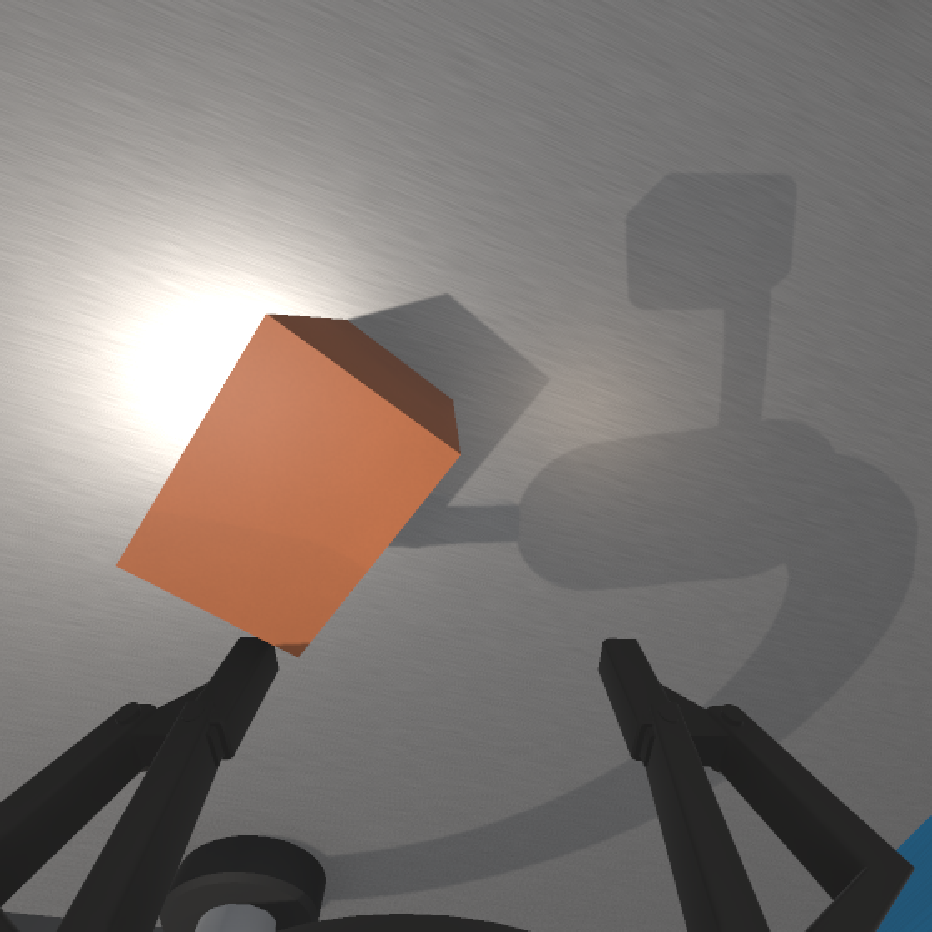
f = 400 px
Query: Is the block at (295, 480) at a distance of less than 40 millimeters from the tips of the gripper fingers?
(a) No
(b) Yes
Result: a
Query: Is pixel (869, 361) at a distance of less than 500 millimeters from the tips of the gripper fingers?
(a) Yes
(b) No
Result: a
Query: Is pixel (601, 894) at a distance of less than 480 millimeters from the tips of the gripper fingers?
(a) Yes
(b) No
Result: a
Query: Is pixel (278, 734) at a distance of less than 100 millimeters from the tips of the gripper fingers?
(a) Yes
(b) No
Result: b
